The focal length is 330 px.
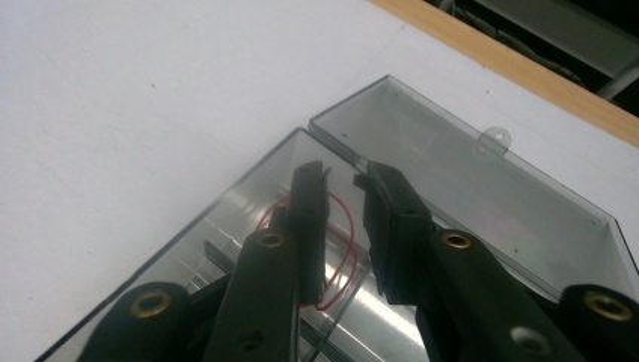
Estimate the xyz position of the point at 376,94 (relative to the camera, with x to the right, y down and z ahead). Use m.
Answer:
(0.042, -0.063, 0.239)

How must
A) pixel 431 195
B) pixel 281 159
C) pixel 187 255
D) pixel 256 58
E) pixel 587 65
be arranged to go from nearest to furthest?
pixel 187 255 < pixel 281 159 < pixel 431 195 < pixel 256 58 < pixel 587 65

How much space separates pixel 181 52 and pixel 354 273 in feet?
0.602

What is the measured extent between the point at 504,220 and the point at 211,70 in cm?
21.3

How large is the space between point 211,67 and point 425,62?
174 millimetres

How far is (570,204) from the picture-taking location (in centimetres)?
22.6

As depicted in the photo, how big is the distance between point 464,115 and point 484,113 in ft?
0.064

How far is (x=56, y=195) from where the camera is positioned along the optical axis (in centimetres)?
15.3

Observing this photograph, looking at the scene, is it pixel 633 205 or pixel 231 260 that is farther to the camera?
pixel 633 205

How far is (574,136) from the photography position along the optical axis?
26.6cm

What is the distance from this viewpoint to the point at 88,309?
0.132 metres

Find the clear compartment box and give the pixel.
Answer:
(452,187)

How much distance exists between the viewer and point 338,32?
27.3 centimetres

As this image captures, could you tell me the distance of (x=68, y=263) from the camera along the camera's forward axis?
139 millimetres

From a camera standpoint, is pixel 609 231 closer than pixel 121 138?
No

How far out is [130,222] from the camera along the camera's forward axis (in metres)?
0.154

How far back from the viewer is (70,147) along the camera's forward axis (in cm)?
16.7

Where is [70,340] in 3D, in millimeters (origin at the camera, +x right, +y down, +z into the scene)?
(-97, 62, 126)
